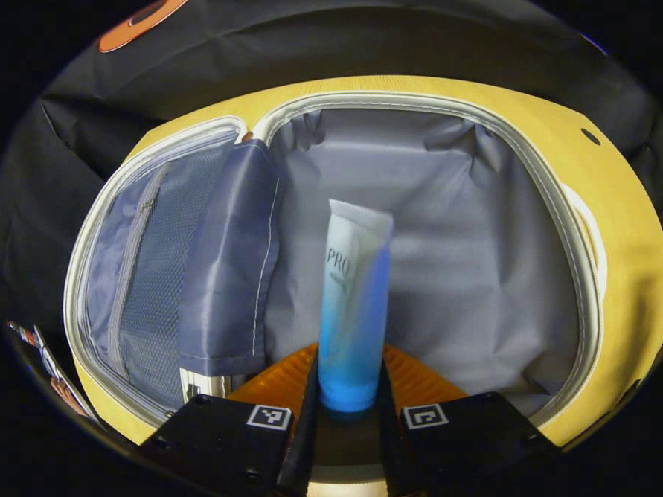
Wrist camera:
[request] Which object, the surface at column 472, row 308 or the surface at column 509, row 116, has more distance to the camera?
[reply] The surface at column 509, row 116, by depth.
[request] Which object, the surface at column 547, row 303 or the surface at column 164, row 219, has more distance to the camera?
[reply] The surface at column 164, row 219, by depth.
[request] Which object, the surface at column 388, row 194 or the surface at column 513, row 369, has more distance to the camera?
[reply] The surface at column 388, row 194, by depth.
